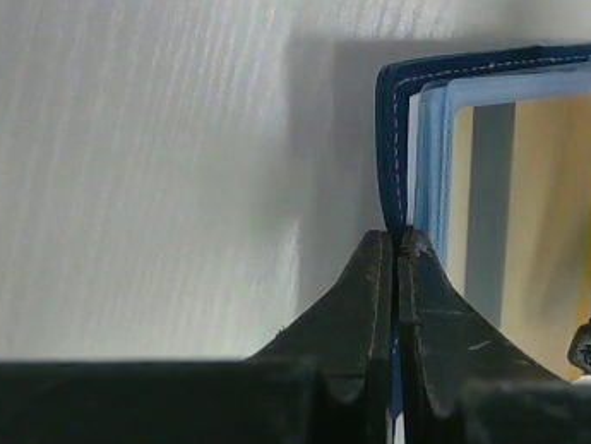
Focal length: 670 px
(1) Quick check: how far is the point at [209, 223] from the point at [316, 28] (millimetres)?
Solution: 50
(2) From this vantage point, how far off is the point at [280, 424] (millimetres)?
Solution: 34
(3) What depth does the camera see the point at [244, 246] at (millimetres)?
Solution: 161
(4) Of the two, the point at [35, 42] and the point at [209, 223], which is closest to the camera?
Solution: point at [35, 42]
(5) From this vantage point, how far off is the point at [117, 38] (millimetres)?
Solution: 139
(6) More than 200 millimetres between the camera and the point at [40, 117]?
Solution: No
